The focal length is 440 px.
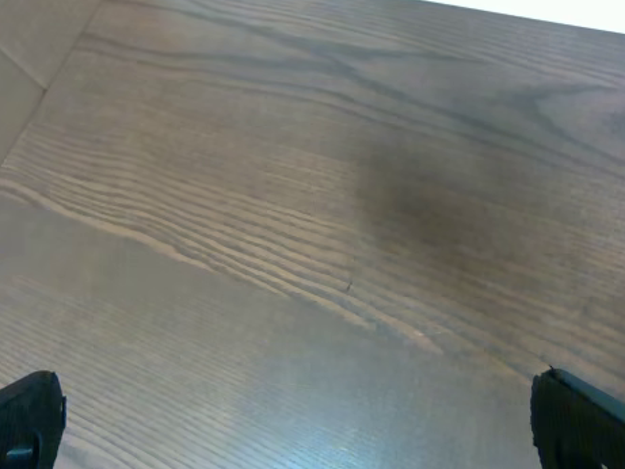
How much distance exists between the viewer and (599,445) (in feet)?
0.235

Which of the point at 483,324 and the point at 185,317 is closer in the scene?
the point at 483,324

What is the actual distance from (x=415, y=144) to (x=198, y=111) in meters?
0.236

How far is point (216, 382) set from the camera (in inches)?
15.13

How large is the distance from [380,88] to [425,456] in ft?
1.126

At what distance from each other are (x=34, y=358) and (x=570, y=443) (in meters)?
0.471

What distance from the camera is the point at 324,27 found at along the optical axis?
1.613 ft

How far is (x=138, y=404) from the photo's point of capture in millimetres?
389

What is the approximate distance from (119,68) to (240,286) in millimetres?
316

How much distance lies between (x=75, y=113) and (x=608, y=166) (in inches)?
22.07

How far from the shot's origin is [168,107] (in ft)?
1.615

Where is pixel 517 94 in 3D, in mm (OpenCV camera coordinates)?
(199, -136, 426)

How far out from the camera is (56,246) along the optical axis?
18.00 inches

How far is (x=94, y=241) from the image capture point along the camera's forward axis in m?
0.451

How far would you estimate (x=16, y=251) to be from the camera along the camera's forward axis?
463 mm

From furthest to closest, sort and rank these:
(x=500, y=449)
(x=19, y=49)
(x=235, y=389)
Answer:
(x=19, y=49)
(x=235, y=389)
(x=500, y=449)

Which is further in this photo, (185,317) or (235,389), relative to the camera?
(185,317)

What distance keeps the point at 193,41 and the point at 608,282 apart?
49.4 cm

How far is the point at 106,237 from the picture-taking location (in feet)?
1.479

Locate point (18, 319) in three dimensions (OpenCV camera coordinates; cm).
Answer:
(-29.4, 8.5, 43.7)

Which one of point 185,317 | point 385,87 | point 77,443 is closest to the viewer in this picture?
point 77,443

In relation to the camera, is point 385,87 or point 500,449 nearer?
point 500,449

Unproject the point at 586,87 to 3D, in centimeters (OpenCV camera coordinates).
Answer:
(26.1, -14.0, 41.6)
